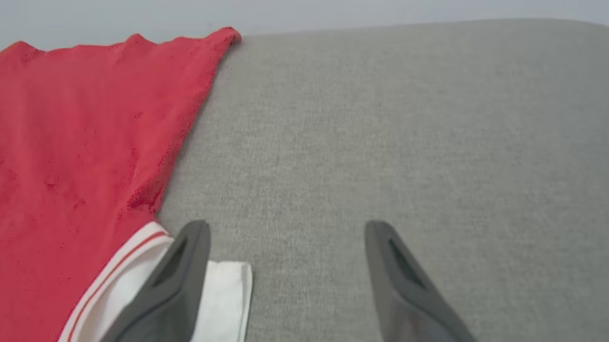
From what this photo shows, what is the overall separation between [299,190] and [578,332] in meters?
0.146

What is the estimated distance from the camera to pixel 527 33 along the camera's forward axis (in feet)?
1.262

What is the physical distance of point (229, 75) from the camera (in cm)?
34.5

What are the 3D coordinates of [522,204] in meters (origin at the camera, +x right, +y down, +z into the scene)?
(0.115, 0.018, 0.220)

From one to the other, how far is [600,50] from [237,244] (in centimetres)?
34.9

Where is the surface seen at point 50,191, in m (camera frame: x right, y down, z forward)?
(-0.160, 0.013, 0.244)

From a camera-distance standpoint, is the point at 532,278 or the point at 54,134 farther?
the point at 54,134

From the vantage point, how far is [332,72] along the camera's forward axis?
0.336 m

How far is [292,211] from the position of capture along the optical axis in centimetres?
22.0

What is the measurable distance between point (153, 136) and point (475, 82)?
0.774 ft

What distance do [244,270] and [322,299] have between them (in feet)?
0.129

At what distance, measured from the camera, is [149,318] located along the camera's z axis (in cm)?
7.1

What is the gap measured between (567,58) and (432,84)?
12.3cm

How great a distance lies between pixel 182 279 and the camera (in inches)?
3.19

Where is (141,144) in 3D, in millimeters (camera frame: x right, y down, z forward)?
(-111, -18, 271)

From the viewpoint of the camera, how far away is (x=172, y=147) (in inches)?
10.43

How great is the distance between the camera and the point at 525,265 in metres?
0.192

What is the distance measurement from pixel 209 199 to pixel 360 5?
0.465 metres

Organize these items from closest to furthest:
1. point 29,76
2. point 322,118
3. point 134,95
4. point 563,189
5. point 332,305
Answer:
point 332,305 < point 563,189 < point 322,118 < point 134,95 < point 29,76

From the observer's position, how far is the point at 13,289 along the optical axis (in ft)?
0.639

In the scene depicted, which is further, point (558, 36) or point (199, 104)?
point (558, 36)

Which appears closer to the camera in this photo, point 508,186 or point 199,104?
point 508,186

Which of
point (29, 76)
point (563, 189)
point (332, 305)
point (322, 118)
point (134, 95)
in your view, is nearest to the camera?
point (332, 305)
